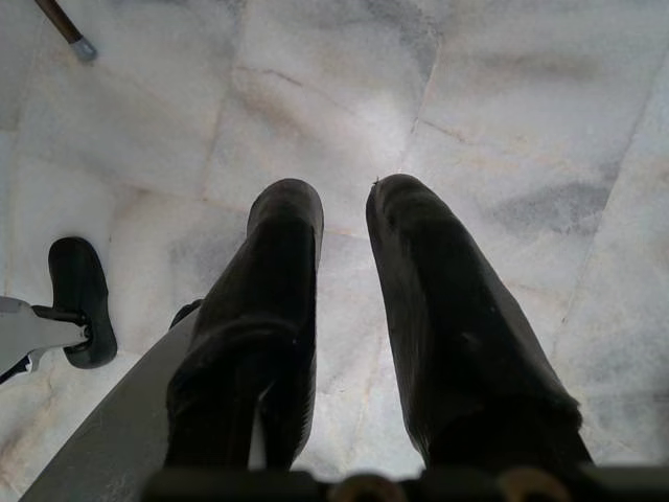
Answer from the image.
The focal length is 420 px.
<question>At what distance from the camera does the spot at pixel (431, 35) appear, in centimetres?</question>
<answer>61.4 centimeters, roughly.</answer>
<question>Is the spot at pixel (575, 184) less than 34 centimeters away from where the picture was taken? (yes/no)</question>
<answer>no</answer>
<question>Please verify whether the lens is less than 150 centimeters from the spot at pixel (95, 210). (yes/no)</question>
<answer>yes</answer>
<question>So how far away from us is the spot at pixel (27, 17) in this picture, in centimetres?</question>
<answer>The camera is 59.4 centimeters from the spot at pixel (27, 17).</answer>
